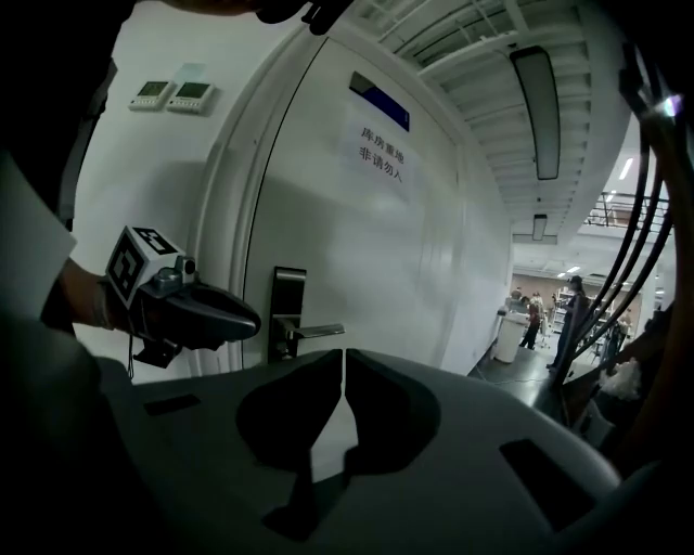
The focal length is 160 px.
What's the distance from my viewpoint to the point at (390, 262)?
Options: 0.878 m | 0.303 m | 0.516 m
0.516 m

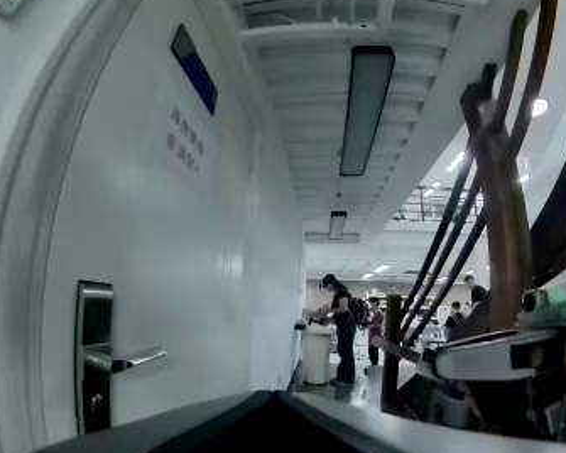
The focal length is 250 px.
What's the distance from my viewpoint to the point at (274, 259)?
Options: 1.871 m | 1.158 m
1.871 m

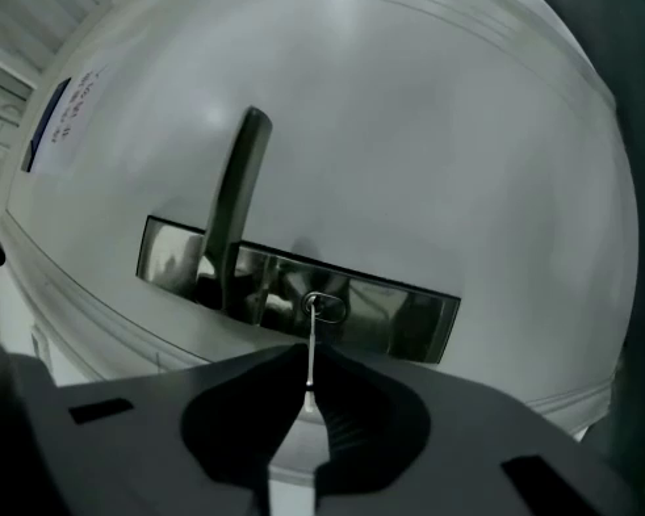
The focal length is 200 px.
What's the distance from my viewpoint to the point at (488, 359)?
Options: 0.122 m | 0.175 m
0.175 m

